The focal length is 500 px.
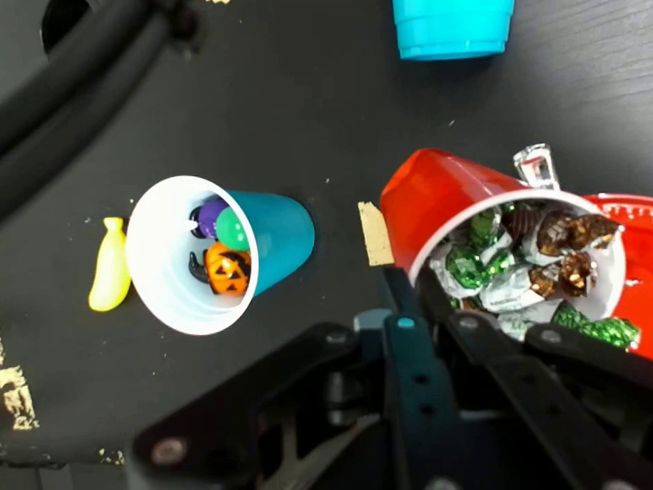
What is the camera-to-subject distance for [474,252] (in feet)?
0.616

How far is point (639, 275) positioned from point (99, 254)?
426 mm

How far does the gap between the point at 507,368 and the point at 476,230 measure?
9.3 centimetres

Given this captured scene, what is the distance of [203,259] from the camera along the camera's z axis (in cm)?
35.8

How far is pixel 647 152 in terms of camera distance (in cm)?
30.3

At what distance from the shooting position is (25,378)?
584 mm

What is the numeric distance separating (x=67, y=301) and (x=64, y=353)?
0.063 meters

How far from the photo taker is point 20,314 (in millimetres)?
567

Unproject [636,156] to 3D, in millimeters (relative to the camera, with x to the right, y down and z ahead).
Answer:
(187, -53, 306)

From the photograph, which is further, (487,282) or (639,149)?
(639,149)

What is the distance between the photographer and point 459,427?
8.5cm

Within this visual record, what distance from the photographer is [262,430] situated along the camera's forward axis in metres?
0.095

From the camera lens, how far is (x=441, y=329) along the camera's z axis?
5.18 inches

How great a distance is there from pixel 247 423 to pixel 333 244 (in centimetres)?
30.9

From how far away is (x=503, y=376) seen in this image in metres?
0.100

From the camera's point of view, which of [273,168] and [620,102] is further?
[273,168]

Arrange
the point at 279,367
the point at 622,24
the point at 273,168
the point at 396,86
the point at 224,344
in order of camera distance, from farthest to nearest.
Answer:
the point at 224,344, the point at 273,168, the point at 396,86, the point at 622,24, the point at 279,367

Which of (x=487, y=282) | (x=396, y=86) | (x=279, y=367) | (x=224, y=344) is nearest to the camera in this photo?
(x=279, y=367)

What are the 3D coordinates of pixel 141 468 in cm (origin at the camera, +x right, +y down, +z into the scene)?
(-3.0, 3.6, 7.9)

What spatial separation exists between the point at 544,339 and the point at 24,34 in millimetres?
563

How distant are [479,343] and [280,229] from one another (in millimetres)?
231

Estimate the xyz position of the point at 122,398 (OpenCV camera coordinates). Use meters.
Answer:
(-0.216, 0.162, 0.524)

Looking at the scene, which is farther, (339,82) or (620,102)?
(339,82)
